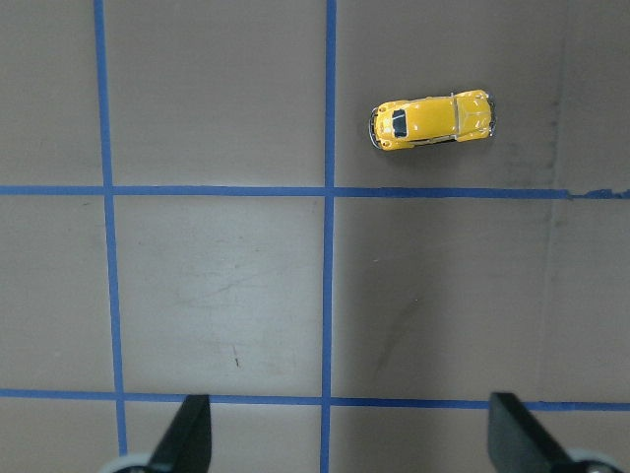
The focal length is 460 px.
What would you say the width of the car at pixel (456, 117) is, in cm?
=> 4.3 cm
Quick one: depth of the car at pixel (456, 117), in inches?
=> 16.8 in
